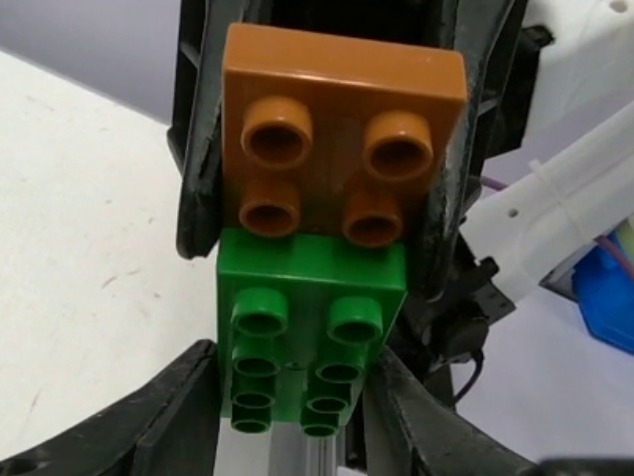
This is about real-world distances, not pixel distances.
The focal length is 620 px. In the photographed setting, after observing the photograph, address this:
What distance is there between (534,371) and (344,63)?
626mm

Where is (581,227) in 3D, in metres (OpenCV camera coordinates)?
(0.174, -0.007, 0.407)

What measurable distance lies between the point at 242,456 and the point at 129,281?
159 mm

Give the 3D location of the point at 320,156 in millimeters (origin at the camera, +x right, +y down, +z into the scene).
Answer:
(1, -11, 87)

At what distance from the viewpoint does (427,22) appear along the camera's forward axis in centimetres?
14.5

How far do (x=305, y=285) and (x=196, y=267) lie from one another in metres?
0.426

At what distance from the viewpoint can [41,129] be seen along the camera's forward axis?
0.543 meters

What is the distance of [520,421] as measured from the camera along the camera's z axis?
0.570 meters

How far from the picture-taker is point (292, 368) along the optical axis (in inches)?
4.94

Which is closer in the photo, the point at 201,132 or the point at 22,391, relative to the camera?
the point at 201,132

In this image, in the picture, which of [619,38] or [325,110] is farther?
[619,38]

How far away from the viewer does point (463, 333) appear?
1.403 feet

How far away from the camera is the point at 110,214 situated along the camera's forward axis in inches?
19.99

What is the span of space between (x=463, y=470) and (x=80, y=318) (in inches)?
15.60

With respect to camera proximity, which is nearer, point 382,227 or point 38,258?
point 382,227

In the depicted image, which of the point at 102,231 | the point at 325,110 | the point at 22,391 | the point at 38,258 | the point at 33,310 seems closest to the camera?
the point at 325,110

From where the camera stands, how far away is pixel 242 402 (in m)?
0.137

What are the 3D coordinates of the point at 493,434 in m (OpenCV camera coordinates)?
(0.158, 0.175, 0.538)

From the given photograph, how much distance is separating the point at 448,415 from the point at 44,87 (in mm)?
592

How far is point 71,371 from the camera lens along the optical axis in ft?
1.277

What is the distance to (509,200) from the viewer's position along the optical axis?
42.4cm

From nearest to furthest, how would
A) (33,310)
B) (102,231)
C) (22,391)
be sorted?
(22,391) → (33,310) → (102,231)
